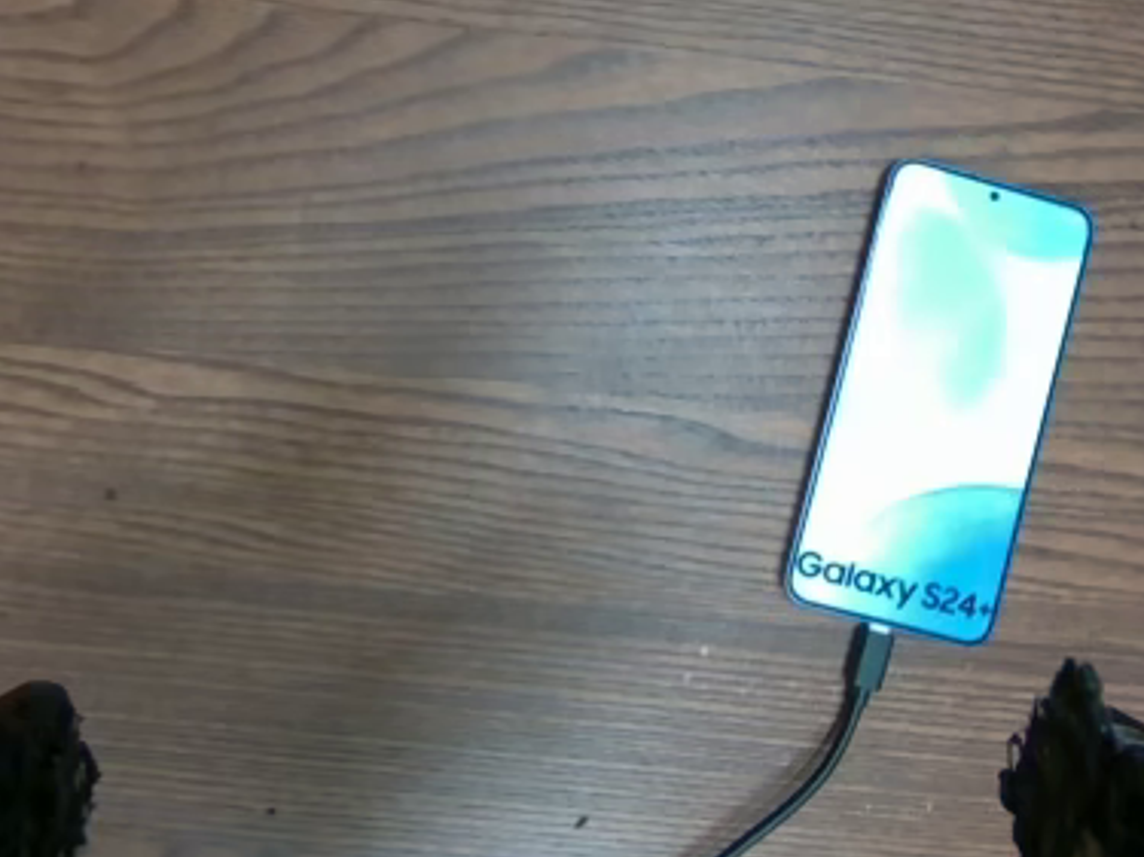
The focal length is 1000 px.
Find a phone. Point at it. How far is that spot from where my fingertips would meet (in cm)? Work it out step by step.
Where the fingertips would meet: at (560, 742), depth ≈ 9.5 cm
Phone: at (977, 251), depth ≈ 34.0 cm
Forward = object depth - fingertip depth = 34.0 - 9.5 = 24.5 cm
Right of the fingertips ≈ 14.1 cm
Down from the fingertips ≈ -8.2 cm
Straight-line distance = sqrt(forward^2 + right^2 + down^2) = sqrt(24.5^2 + 14.1^2 + (-8.2)^2) = 29.4 cm
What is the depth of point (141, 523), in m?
0.33
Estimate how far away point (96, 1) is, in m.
0.33
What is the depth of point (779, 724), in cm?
34.3
